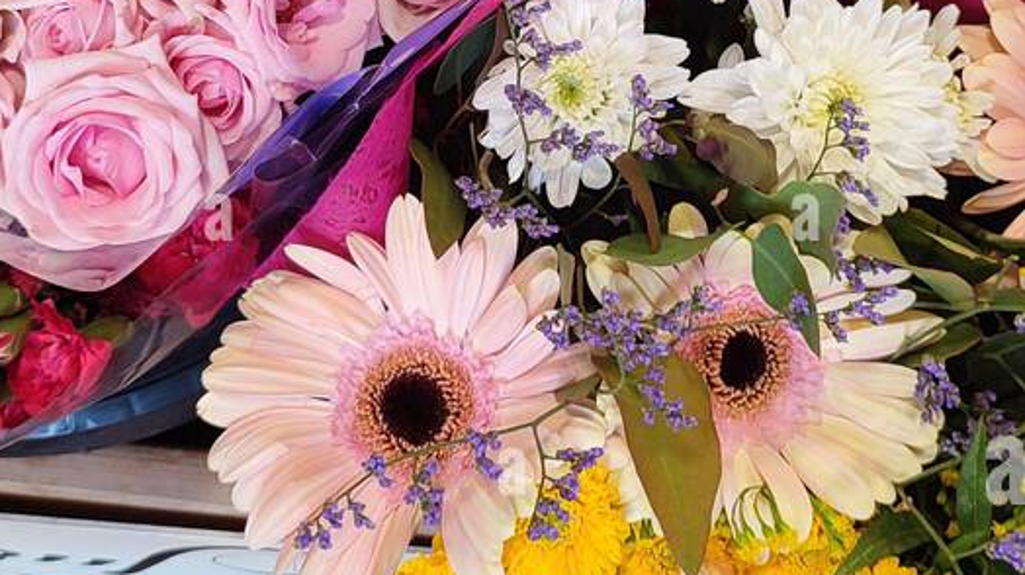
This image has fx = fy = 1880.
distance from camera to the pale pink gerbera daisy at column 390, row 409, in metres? 0.492 metres.
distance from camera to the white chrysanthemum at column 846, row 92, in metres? 0.462 metres.
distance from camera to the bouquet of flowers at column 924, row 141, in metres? 0.463 metres.
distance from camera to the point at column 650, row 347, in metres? 0.461 metres.
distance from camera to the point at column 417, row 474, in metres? 0.479 metres.
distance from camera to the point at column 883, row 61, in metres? 0.459 metres.
